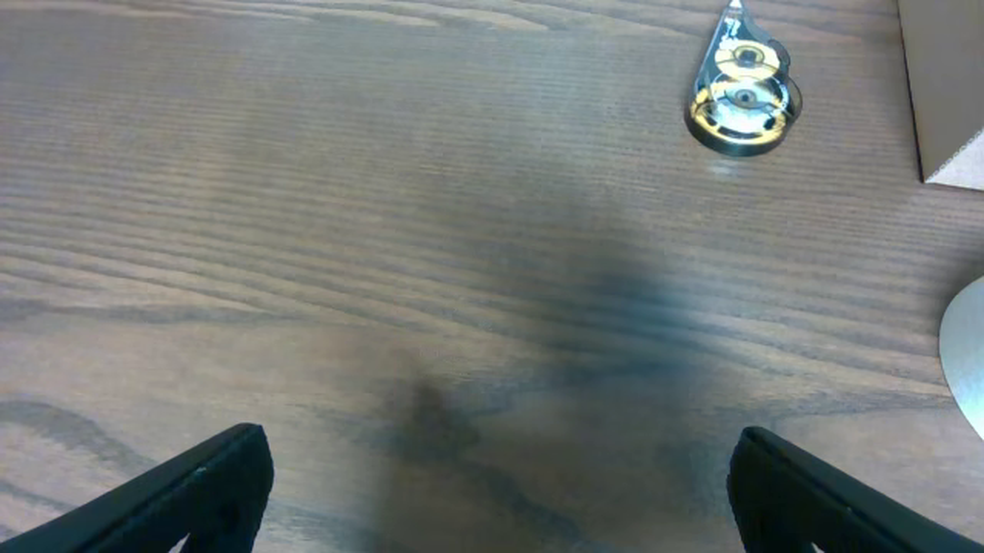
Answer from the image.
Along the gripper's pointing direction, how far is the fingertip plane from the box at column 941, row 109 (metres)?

0.145

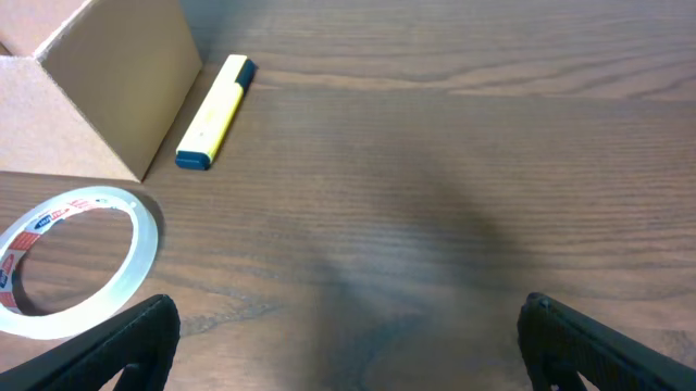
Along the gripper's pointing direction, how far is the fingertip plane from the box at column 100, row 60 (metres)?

0.148

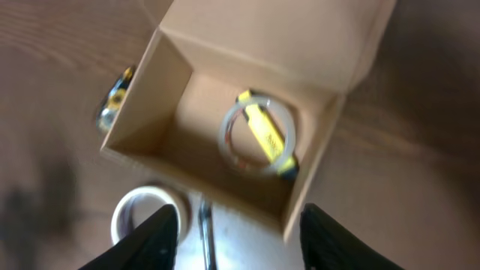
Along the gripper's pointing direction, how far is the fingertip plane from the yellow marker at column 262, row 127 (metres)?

0.198

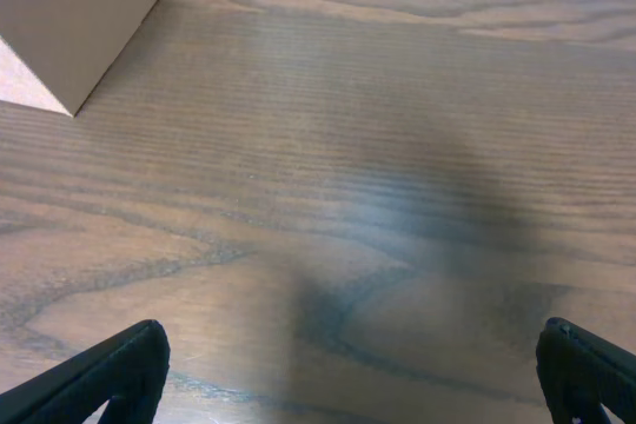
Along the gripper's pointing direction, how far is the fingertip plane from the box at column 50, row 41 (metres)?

0.143

